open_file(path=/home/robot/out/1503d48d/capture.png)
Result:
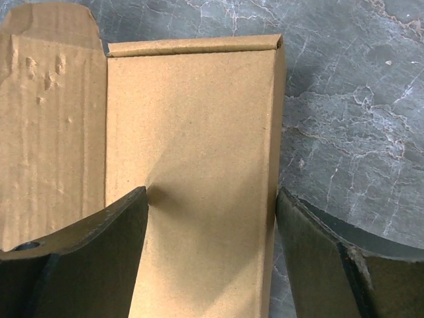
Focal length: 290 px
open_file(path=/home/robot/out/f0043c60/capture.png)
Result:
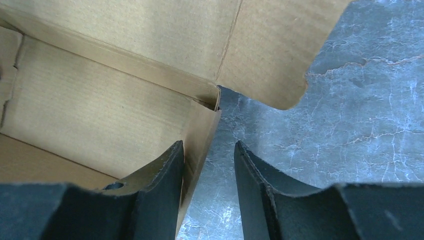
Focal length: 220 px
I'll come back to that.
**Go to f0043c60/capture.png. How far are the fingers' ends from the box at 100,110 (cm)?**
10.0 centimeters from the fingertips.

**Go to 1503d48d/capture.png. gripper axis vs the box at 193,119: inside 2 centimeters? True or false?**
false

